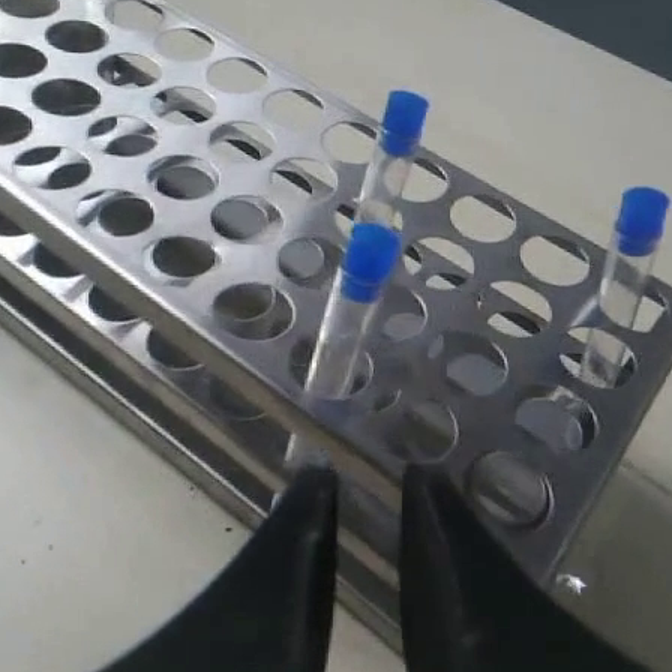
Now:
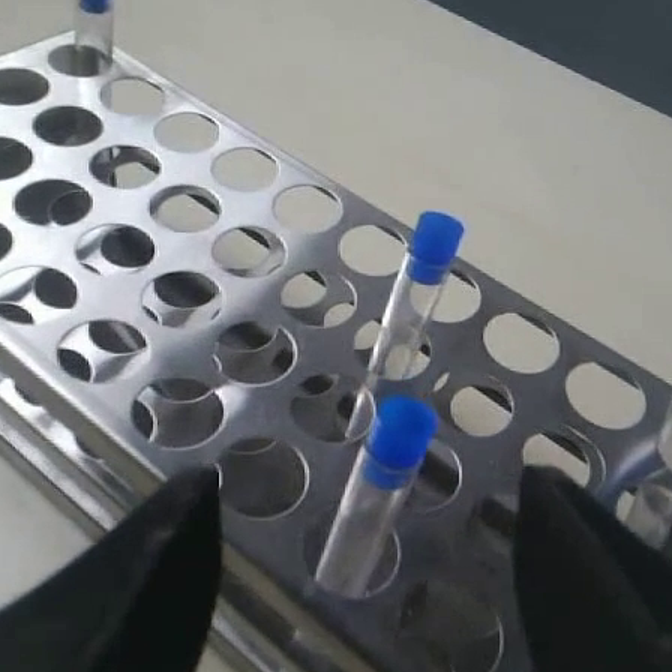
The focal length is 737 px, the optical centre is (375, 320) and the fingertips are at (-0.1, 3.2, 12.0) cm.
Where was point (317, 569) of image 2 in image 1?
[305, 381]
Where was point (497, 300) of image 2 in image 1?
[463, 185]
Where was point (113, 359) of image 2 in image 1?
[123, 219]
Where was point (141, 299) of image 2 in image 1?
[147, 174]
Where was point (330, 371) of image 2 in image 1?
[314, 236]
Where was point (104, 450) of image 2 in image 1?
[117, 290]
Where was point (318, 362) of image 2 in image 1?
[304, 229]
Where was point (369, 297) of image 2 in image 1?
[348, 181]
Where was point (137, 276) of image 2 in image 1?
[142, 158]
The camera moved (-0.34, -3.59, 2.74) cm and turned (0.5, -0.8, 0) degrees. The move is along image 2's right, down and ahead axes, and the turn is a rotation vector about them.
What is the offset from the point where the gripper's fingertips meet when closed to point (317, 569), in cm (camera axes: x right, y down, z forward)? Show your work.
Match in image 1: (305, 381)
Lens distortion: small
With the camera's turn undone = (305, 381) rotated by (-0.5, 0.8, 0) degrees = (315, 387)
Shift in y = 387 - 569 = -182 px
Pixels from centre = 387 - 320 = 67 px
Depth = (focal length * move down - pixels from centre * move ahead) / shift = (737 * (-3.59) - 67 * 2.74) / (-182) = (-2645.83 - 183.58) / (-182) = -2829.41 / (-182) = 15.5 cm
Right of the camera = (x - centre x) * depth / focal length = (317 - 375) * 15.5 / 737 = -1.2 cm
Down from the camera = (y - centre y) * depth / focal length = (569 - 320) * 15.5 / 737 = 5.2 cm
From the fingertips = (right, down, depth) - fingertips = (-1.2, 5.2, 15.5) - (-0.1, 3.2, 12.0) = (-1.1, 2.0, 3.5) cm
Would the fingertips close on that exact spot? no
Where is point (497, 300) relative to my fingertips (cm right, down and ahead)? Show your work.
Match in image 1: (463, 185)
Lens distortion: small
With the camera's turn undone = (463, 185) rotated by (-0.5, 0.8, 0) degrees = (473, 191)
Shift in y = 191 - 300 = -109 px
Pixels from centre = 191 - 320 = -129 px
Depth = (focal length * move down - pixels from centre * move ahead) / shift = (737 * (-3.59) - (-129) * 2.74) / (-109) = (-2645.83 - (-353.46)) / (-109) = -2292.37 / (-109) = 21.0 cm
Right of the camera = (x - centre x) * depth / focal length = (497 - 375) * 21.0 / 737 = 3.5 cm
Down from the camera = (y - centre y) * depth / focal length = (300 - 320) * 21.0 / 737 = -0.6 cm
From the fingertips = (right, down, depth) - fingertips = (3.5, -0.6, 21.0) - (-0.1, 3.2, 12.0) = (3.6, -3.8, 9.0) cm
Would the fingertips close on that exact spot? no
